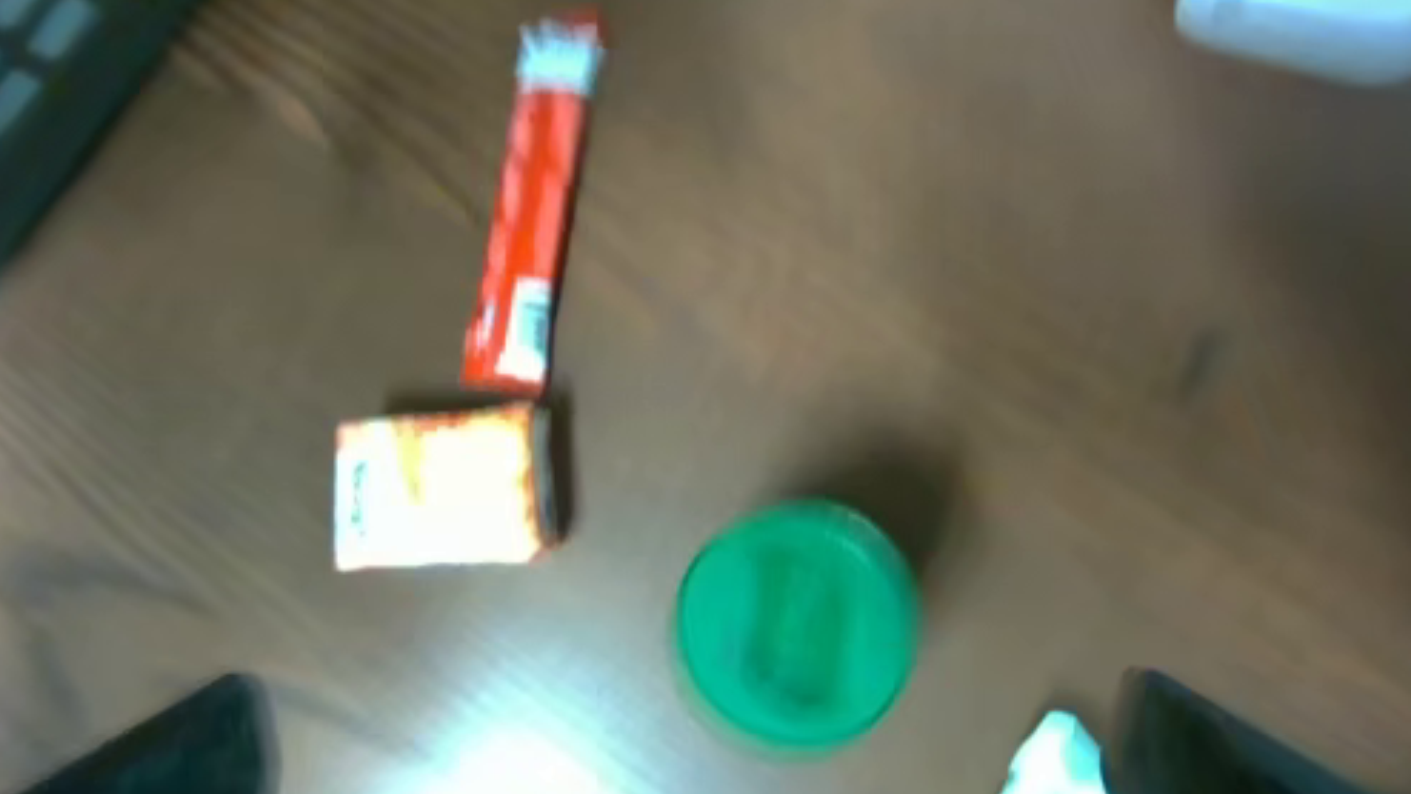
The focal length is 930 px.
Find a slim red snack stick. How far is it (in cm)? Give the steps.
Pixel: (558, 64)
Opposite edges: (500, 195), (567, 207)
Apparent size = √((567 - 500)² + (207 - 195)²) = 68 px
True size ≈ 2.8 cm
Depth = focal length × true size / apparent size = 930 × 2.8 / 68 = 38.3 cm
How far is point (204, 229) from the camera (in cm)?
38.8
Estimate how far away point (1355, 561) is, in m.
0.308
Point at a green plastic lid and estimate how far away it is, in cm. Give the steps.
Pixel: (798, 586)
Opposite edges: (714, 539), (886, 710)
Apparent size = √((886 - 714)² + (710 - 539)²) = 243 px
True size ≈ 6.3 cm
Depth = focal length × true size / apparent size = 930 × 6.3 / 243 = 24.1 cm
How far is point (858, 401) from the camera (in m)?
0.339
